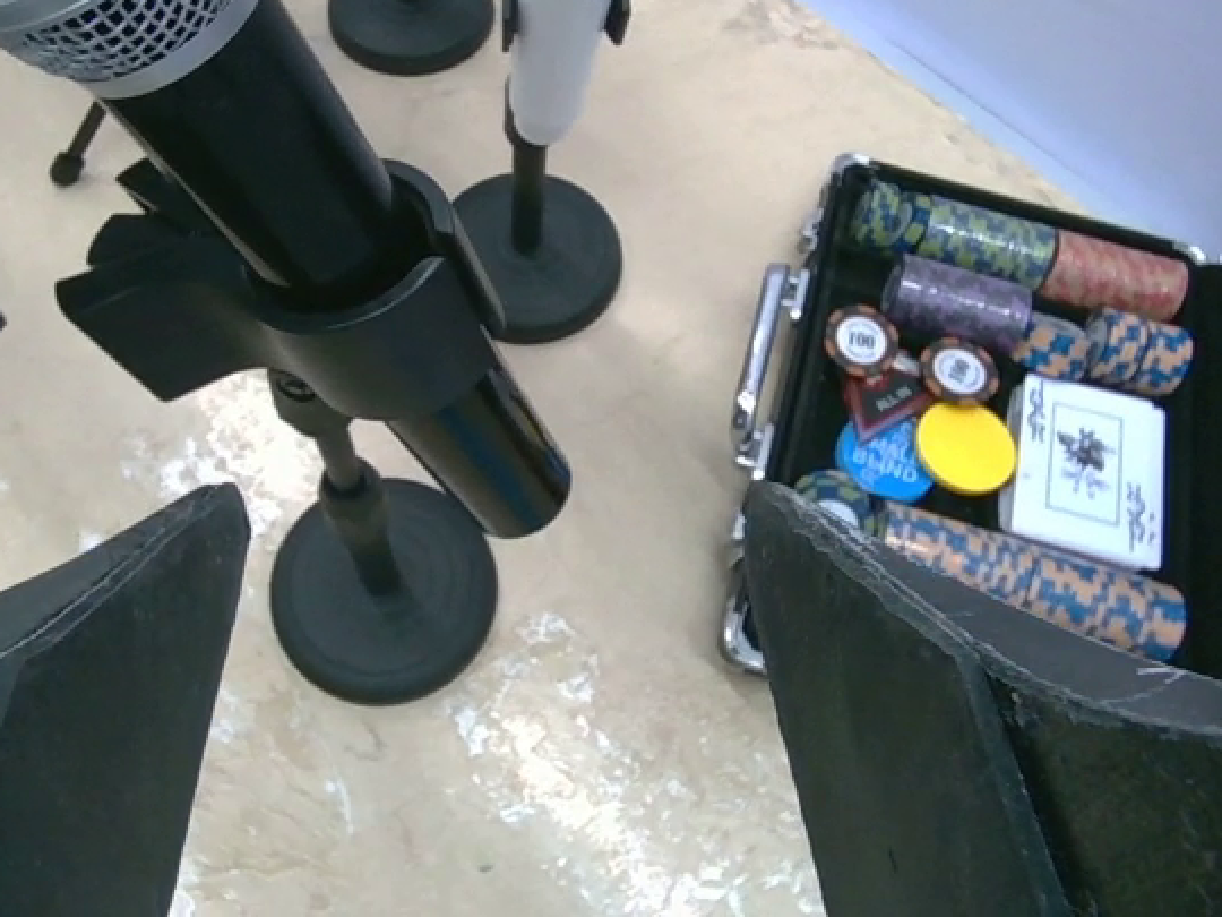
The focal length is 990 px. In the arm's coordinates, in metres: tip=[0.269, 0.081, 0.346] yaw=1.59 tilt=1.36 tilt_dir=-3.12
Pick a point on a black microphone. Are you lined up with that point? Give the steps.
Black microphone: pixel (204, 127)
Going straight down, the gripper lands at: (486, 840)
Gap right in the image ≈ -0.049 m
Gap up in the image ≈ 0.070 m
Image right, in the arm's axes = (cos(yaw), sin(yaw)) = (cos(1.59), sin(1.59)) = (-0.019, 1.000)
Image up, in the arm's axes = (-sin(yaw), cos(yaw)) = (-1.000, -0.019)
Move = gap right · image right + gap up · image up = -0.049 · (-0.019, 1.000) + 0.070 · (-1.000, -0.019) = (-0.069, -0.050) m
New position = tip + move = (0.269, 0.081) + (-0.069, -0.050) = (0.200, 0.031) m
Length of the move = √((-0.069)² + (-0.050)²) = 0.085 m
Lined up (within 0.02 m)? 0.085 ≥ 0.02, so no
